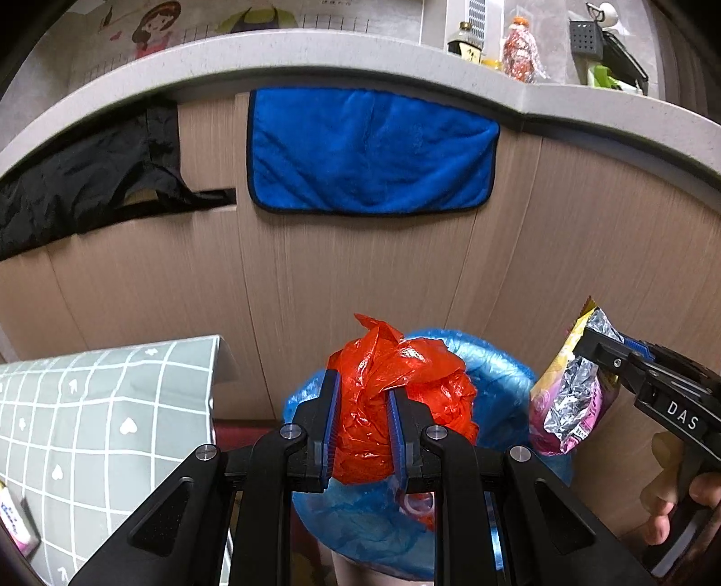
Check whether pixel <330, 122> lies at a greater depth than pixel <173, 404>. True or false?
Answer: true
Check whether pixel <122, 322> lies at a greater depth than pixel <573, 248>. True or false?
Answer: true
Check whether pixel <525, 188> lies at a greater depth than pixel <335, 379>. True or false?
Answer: true
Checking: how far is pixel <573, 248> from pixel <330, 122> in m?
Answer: 0.344
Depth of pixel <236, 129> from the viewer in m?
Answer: 0.281
